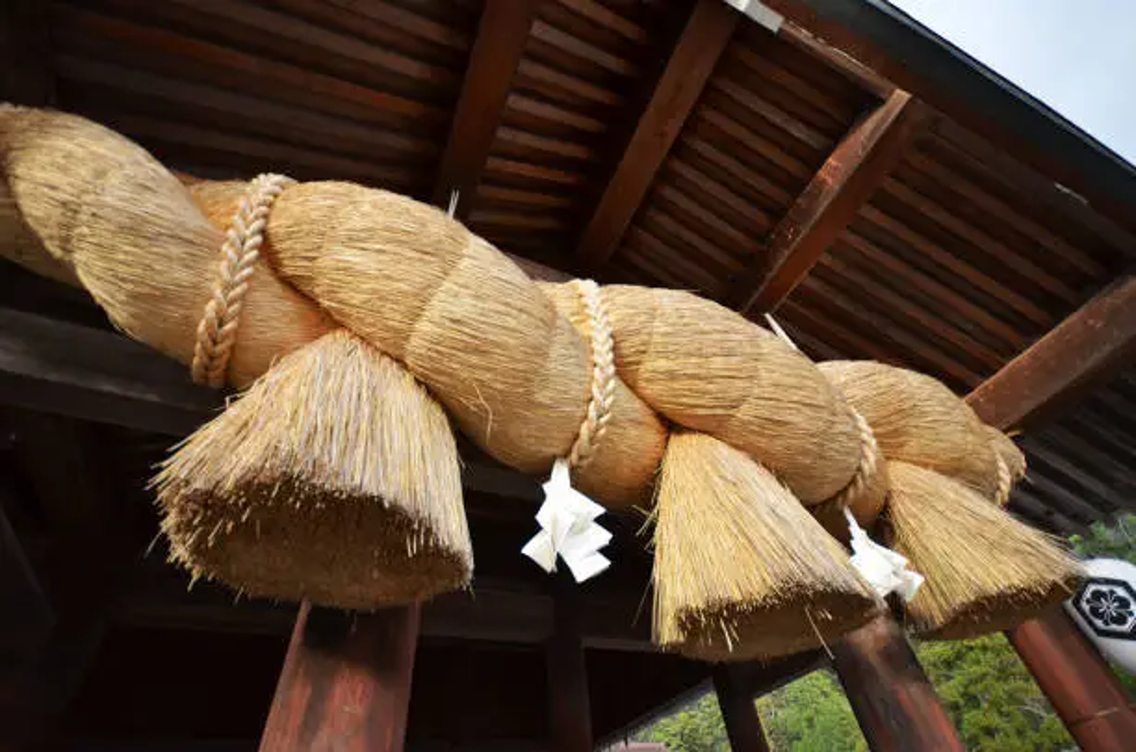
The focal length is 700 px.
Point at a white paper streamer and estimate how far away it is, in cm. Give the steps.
Location: (568, 530)
Edge pixels: (555, 461), (580, 582)
Apparent size = √((580 - 555)² + (582 - 461)²) = 124 px
Real size ≈ 52.7 cm
Distance = focal length · real size / apparent size = 700 · 52.7 / 124 = 297.5 cm
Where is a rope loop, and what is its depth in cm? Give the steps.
Location: (234, 281)
Edge pixels: (201, 383), (266, 175)
Apparent size = √((266 - 201)² + (383 - 175)²) = 218 px
Real size ≈ 88.5 cm
Distance = focal length · real size / apparent size = 700 · 88.5 / 218 = 284.2 cm
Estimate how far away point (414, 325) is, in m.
2.900
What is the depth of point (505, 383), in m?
2.931
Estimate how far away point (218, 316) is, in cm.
281.0
